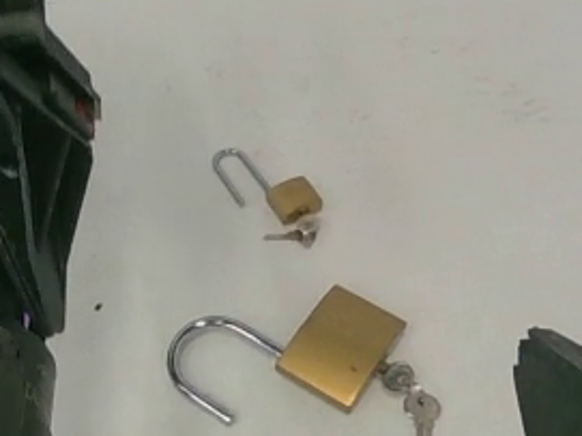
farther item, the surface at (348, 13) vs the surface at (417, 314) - the surface at (348, 13)
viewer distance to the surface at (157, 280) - 52.7 cm
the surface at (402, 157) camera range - 59.8 cm
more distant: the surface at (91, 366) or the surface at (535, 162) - the surface at (535, 162)
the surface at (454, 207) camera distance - 57.0 cm
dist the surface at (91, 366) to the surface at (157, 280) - 7.0 cm
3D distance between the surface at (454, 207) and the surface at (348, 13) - 21.5 cm
